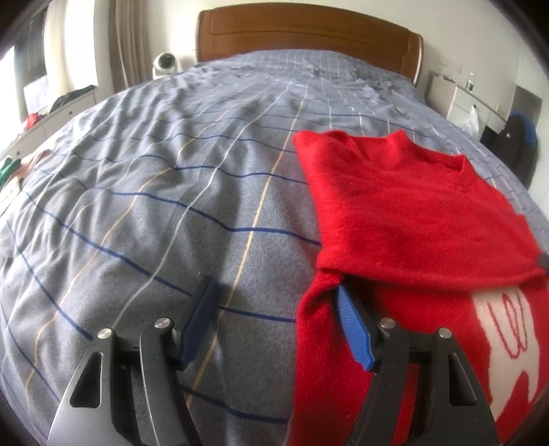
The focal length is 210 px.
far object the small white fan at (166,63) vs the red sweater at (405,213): the small white fan
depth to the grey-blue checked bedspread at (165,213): 0.12m
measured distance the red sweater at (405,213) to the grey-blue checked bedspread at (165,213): 0.15m
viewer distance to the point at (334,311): 0.09m
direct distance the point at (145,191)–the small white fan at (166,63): 1.97m
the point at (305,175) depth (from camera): 0.16m
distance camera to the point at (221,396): 0.06m
